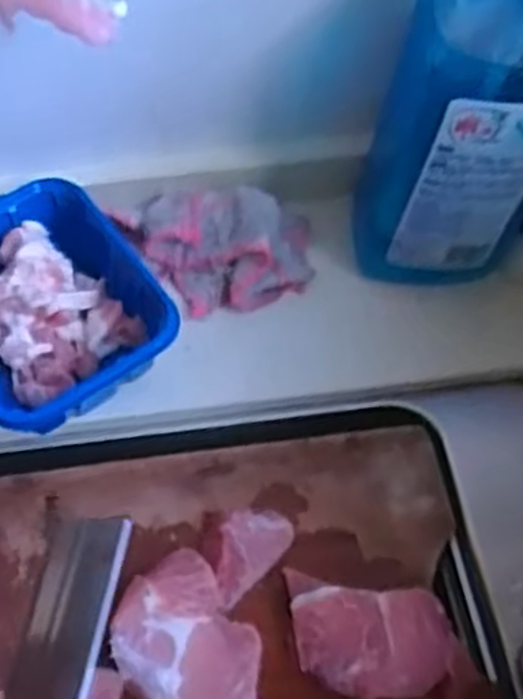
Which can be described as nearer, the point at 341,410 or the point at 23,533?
the point at 23,533

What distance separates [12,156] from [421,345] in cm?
28.8

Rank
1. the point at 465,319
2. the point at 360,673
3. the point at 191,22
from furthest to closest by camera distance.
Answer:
1. the point at 465,319
2. the point at 191,22
3. the point at 360,673

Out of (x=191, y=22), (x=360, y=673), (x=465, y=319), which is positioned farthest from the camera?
(x=465, y=319)

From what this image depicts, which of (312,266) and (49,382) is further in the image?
(312,266)

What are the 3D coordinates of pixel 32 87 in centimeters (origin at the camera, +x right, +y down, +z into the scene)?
(-13.8, -15.5, 53.3)

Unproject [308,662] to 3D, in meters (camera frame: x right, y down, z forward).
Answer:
(0.027, 0.176, 0.477)

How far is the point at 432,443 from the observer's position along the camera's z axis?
56.5cm

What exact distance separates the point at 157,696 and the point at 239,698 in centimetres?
4.5

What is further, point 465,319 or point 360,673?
point 465,319

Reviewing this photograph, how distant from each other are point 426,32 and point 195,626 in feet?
1.109

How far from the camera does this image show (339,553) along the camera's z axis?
0.527m

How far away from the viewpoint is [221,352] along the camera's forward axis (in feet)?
1.844

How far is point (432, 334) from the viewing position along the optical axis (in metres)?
0.589

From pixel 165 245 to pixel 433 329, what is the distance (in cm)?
18.2

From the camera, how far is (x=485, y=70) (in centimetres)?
47.5

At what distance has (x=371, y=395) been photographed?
0.575m

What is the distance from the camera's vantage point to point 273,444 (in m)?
0.553

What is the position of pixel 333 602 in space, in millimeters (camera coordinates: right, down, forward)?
(41, 143, 486)

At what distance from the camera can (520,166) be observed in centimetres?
50.8

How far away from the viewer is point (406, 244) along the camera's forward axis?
56.0 cm

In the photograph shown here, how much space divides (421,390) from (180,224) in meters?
0.187

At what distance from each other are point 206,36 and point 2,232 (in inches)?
6.54
